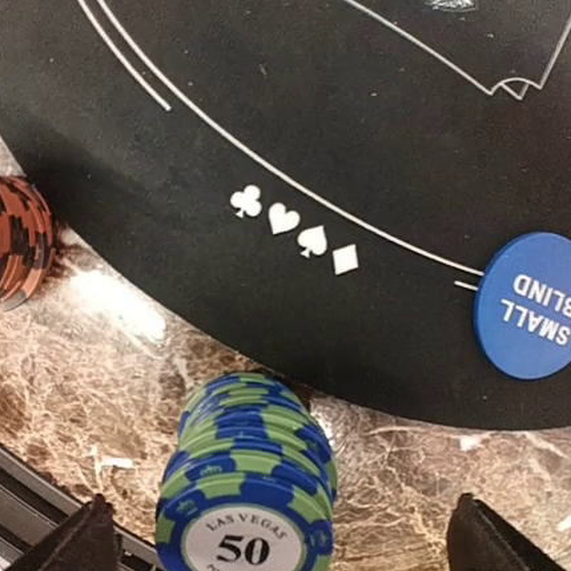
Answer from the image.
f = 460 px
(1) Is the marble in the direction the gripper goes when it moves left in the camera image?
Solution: yes
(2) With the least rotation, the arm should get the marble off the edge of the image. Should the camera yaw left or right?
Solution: right
